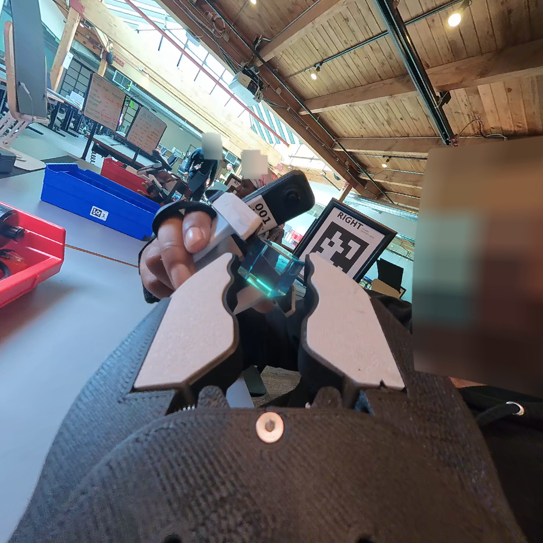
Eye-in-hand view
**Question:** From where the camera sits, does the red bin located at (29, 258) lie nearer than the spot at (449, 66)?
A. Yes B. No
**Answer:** A.

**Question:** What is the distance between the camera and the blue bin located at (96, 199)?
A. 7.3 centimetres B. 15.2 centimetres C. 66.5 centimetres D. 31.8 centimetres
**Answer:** C.

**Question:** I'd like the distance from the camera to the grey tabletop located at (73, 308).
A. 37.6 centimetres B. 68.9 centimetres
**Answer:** A.

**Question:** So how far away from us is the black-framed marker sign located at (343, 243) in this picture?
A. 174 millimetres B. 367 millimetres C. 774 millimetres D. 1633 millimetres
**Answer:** C.

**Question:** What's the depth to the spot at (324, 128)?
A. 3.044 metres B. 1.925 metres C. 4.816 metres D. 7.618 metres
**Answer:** C.

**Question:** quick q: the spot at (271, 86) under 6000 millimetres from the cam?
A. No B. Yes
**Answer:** B.

